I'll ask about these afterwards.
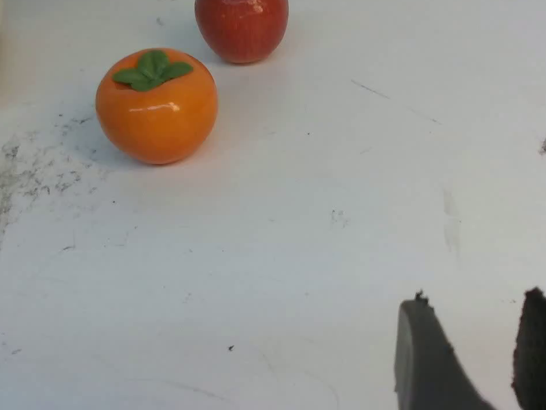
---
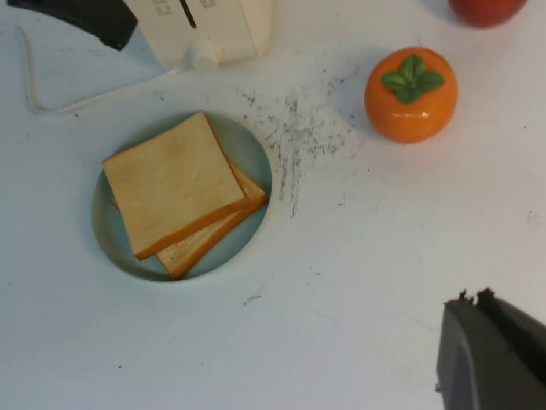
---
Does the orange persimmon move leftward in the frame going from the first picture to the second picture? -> no
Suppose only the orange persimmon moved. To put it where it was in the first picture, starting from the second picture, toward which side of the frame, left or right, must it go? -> left
